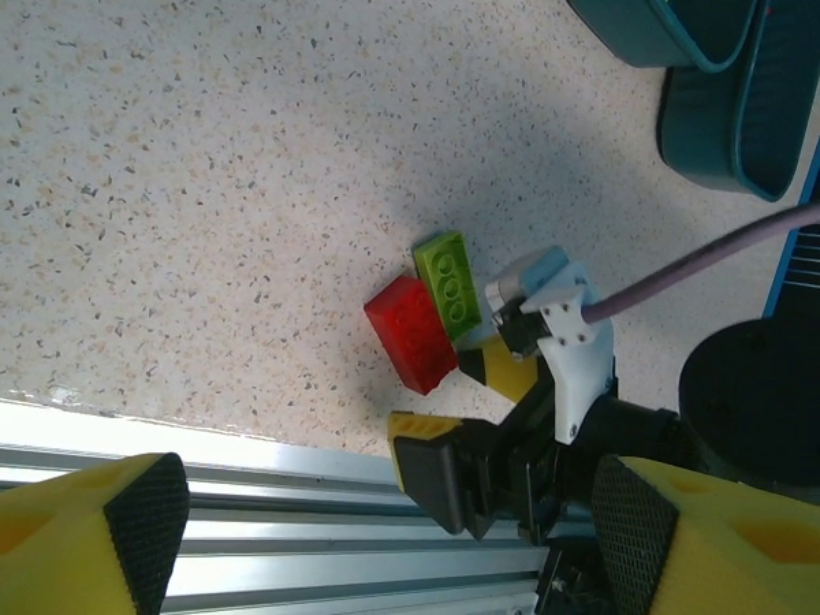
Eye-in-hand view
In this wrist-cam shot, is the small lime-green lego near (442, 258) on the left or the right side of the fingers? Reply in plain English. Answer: To bring the tool in line with the small lime-green lego near (442, 258), nudge it right.
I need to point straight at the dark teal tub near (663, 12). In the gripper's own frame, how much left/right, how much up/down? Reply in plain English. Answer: To center the dark teal tub near (663, 12) on the tool axis, the gripper moves 15.9cm to the right and 7.5cm up.
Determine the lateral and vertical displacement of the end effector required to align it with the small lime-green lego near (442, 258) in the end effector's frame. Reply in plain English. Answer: To line the gripper up with the small lime-green lego near (442, 258) in its own frame, it should move 2.9cm to the right and 5.4cm down.
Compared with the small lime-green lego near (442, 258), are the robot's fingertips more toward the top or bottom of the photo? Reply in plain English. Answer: The robot's fingertips are nearer the bottom of the photo than the small lime-green lego near (442, 258).
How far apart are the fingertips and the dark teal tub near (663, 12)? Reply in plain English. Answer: The dark teal tub near (663, 12) is located 33.6cm from the end effector's fingertips.
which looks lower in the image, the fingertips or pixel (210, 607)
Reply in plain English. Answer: Pixel (210, 607) is lower in the image.
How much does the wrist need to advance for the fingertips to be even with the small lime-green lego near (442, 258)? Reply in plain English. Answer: In the gripper's forward direction, the gap from the tips to the small lime-green lego near (442, 258) measures 21.7cm.
